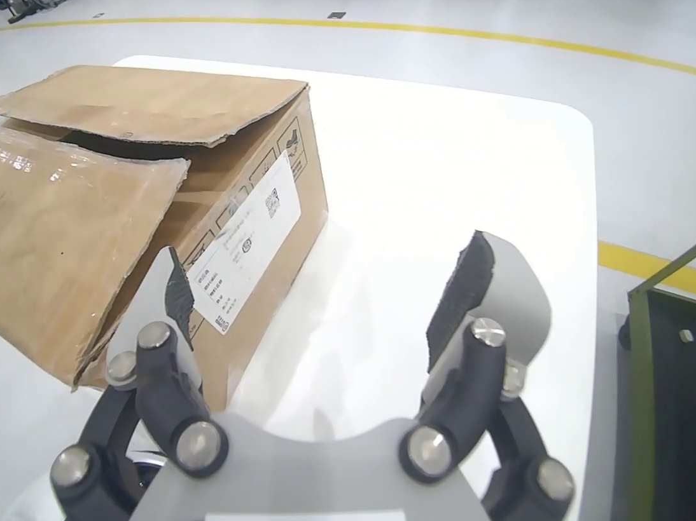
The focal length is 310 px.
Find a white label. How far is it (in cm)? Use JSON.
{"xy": [222, 278], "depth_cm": 21.8}
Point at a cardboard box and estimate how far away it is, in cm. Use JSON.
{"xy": [104, 166], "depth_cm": 18.9}
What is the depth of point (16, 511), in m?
0.461
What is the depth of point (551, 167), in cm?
36.6
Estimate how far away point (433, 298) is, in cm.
29.9
